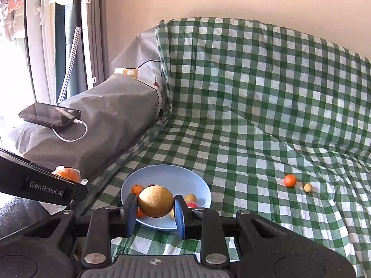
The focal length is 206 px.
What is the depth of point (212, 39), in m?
0.687
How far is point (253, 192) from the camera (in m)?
0.473
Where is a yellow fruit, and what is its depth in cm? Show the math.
Pixel: (155, 201)
Endpoints: (155, 185), (155, 218)
Span in pixels = 218 - 185 = 33 px
Physical span ~ 2.2 cm
Distance = focal length * physical span / span in pixels = 206 * 2.2 / 33 = 13.7 cm
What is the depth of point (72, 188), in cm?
14.6
